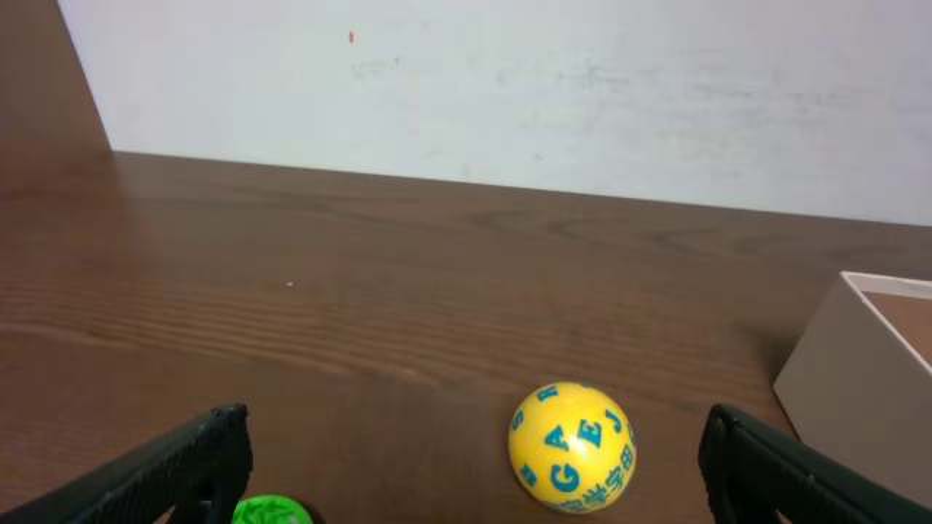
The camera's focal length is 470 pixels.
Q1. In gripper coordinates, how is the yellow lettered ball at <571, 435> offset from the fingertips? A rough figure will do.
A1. Right by 49mm / down by 100mm / forward by 94mm.

